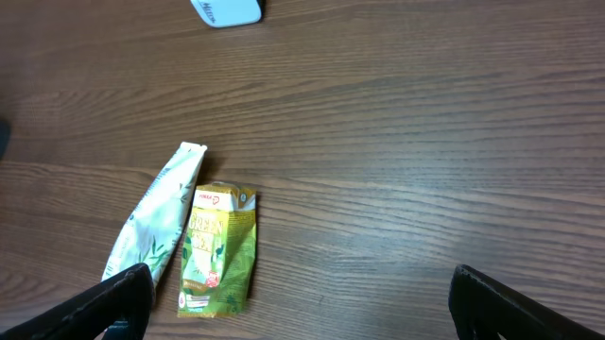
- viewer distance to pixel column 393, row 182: 0.306m
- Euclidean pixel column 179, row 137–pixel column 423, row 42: 0.320m
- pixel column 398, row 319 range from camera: 0.273m
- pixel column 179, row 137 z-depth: 0.405m
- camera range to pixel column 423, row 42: 0.337m
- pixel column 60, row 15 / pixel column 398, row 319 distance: 0.744m
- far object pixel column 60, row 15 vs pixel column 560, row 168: pixel column 60, row 15
